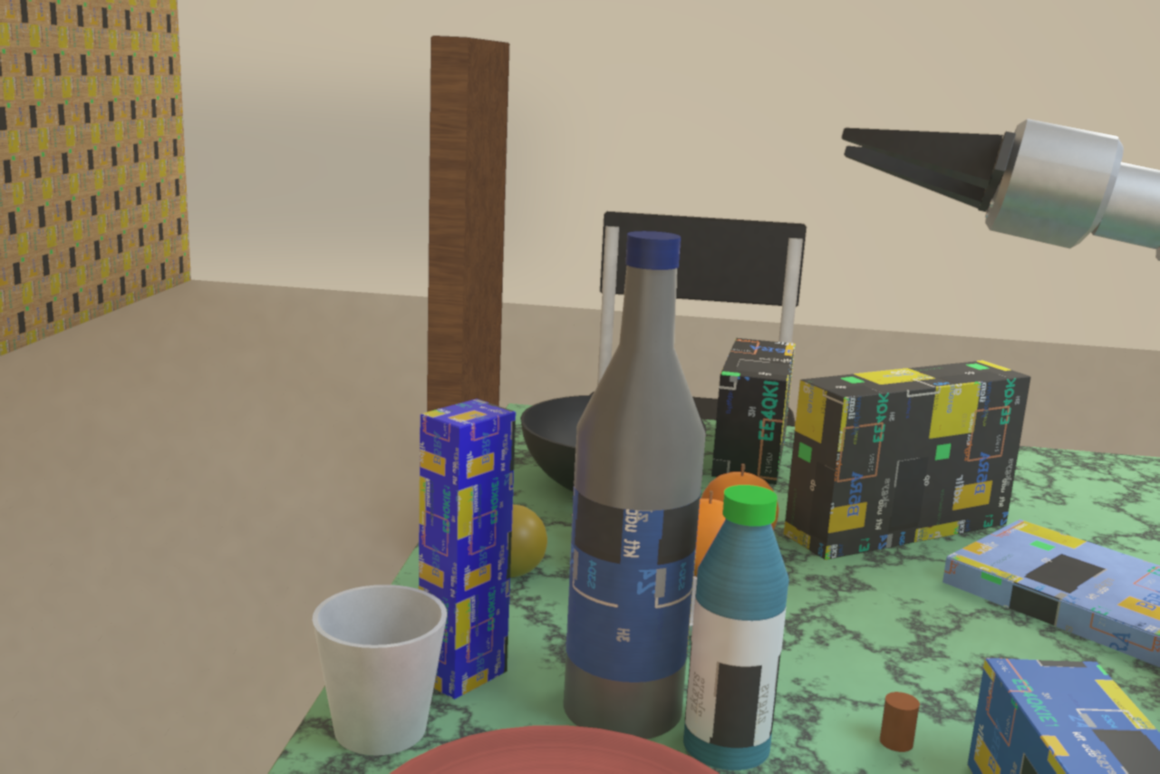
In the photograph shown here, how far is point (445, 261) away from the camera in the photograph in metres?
2.343

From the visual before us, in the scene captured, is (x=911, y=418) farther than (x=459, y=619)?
Yes

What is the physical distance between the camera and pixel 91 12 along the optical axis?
456.7cm

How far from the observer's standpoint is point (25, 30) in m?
4.142

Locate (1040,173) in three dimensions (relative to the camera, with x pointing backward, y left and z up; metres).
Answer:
(-0.615, -0.253, 0.117)

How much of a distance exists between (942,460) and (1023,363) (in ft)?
13.577

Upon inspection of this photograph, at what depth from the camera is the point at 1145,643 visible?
0.799 metres

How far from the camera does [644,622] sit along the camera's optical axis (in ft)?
2.148

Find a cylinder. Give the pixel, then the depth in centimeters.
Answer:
(899, 721), 67.3 centimeters

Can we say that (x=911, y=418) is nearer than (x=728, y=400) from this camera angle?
Yes

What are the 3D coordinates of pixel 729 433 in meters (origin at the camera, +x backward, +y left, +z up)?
(-1.105, -0.147, -0.046)

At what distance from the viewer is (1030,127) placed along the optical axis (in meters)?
0.623

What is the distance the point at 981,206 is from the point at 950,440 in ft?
1.014

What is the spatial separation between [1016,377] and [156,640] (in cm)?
182.2

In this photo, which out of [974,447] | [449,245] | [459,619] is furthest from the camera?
[449,245]

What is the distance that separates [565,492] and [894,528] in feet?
0.993

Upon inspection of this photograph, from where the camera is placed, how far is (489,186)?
254.3 centimetres

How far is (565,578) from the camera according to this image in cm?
88.5
